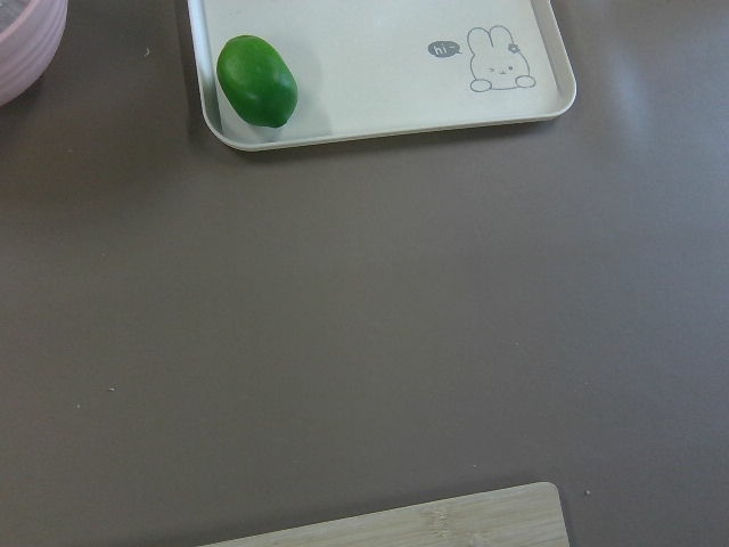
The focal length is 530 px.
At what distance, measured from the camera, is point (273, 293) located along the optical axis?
377 millimetres

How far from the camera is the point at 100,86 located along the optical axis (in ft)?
1.298

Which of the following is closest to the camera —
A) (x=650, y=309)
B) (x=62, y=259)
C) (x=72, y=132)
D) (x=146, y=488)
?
(x=146, y=488)

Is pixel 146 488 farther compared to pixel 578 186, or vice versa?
pixel 578 186

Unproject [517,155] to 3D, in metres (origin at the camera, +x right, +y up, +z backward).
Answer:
(0.126, 0.100, -0.436)

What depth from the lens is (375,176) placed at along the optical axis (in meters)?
0.412

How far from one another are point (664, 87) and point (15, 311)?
1.818ft

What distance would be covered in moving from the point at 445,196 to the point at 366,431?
0.188m

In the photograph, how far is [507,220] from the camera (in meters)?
0.420

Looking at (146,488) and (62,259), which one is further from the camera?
(62,259)

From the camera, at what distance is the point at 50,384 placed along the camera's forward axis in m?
0.340

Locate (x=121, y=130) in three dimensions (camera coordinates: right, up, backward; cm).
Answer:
(-17.9, 10.7, -38.9)

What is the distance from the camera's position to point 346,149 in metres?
0.414

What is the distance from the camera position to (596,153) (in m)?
0.449

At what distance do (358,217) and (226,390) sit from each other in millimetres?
157

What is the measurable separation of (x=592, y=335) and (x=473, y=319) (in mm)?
96

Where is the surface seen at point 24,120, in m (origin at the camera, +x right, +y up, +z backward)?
(-0.246, 0.113, -0.380)

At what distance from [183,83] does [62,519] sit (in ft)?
1.021

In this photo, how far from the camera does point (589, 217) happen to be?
432 millimetres

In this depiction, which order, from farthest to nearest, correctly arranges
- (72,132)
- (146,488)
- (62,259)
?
(72,132) > (62,259) > (146,488)

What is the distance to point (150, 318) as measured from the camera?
1.179 ft

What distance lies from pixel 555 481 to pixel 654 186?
10.21 inches

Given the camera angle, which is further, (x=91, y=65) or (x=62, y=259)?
(x=91, y=65)
